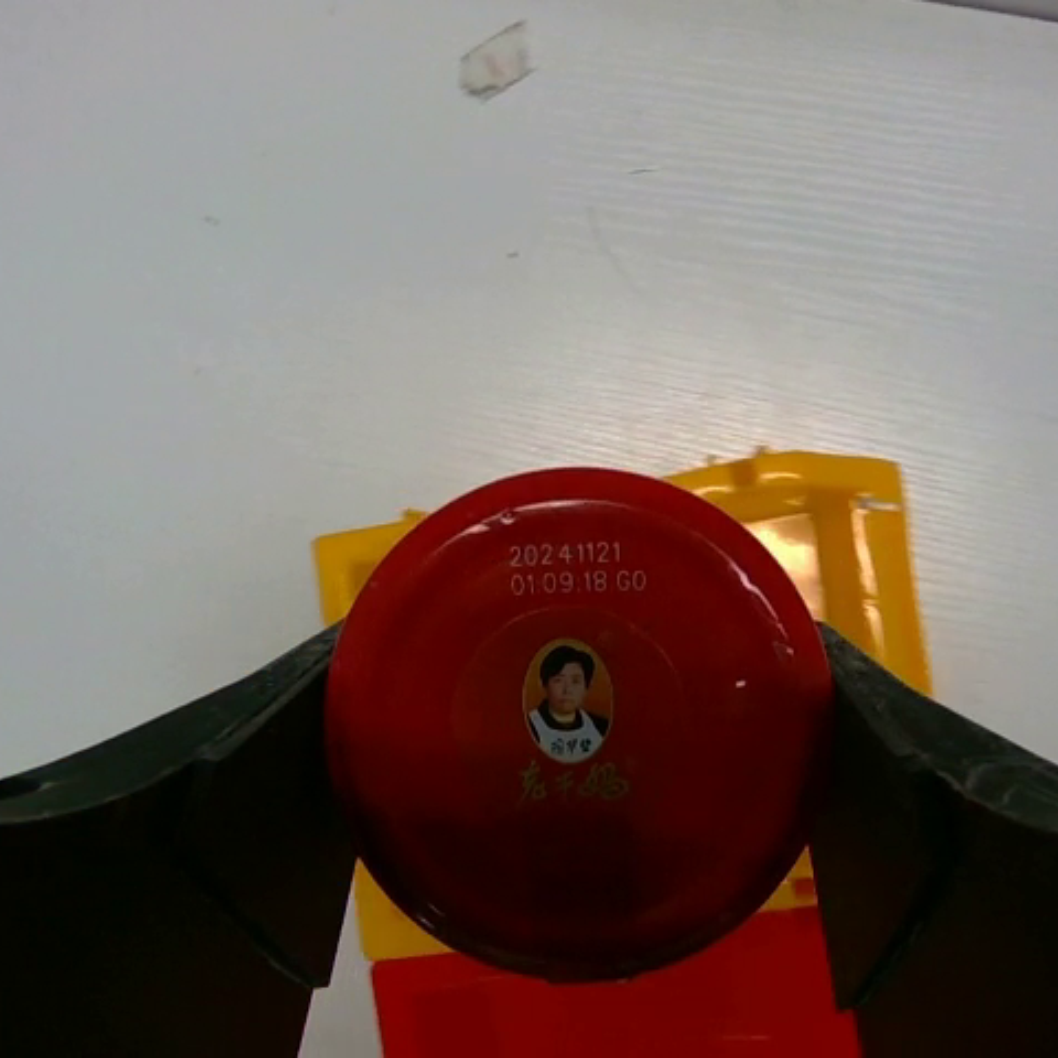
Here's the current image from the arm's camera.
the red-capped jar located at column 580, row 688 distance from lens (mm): 105
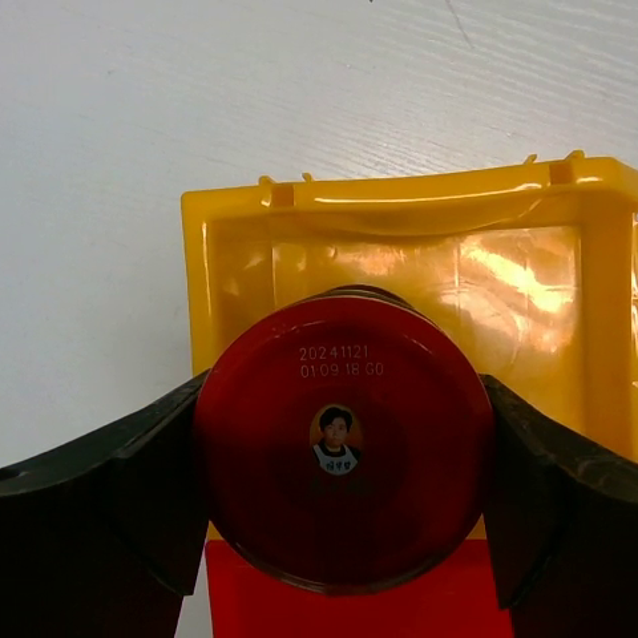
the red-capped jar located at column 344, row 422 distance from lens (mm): 104
